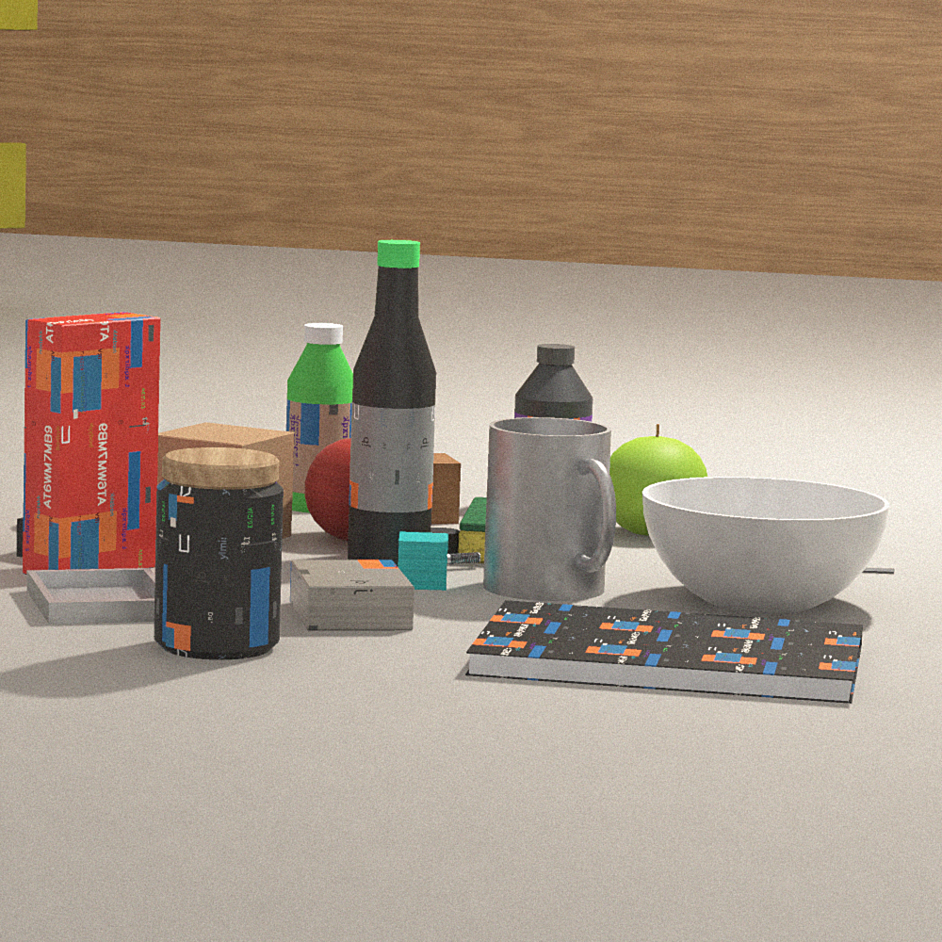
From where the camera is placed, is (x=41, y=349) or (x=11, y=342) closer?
(x=41, y=349)

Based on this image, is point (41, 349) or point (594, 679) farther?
point (41, 349)

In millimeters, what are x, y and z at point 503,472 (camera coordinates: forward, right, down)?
(2102, 22, 1)

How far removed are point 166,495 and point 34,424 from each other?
25.1 cm

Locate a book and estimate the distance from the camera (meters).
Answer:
(670, 651), 1.894 meters

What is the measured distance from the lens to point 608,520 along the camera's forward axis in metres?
2.068

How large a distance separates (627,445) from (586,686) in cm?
51.0

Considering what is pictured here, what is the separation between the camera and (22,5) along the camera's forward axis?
10.894 feet

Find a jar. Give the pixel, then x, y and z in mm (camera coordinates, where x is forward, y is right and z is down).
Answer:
(219, 553), at (1875, -154, 50)

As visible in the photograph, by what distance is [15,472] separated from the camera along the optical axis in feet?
8.327

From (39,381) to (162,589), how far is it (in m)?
0.263

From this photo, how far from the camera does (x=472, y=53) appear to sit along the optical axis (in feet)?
14.709

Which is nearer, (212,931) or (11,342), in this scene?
(212,931)

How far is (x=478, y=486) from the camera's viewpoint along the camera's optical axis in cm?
255.2

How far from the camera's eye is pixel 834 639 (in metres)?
1.946

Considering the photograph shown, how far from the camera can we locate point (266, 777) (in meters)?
1.626

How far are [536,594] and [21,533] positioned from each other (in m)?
0.377

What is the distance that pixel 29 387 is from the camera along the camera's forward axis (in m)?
2.104

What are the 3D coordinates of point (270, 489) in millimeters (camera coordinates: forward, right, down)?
(1892, -123, 11)
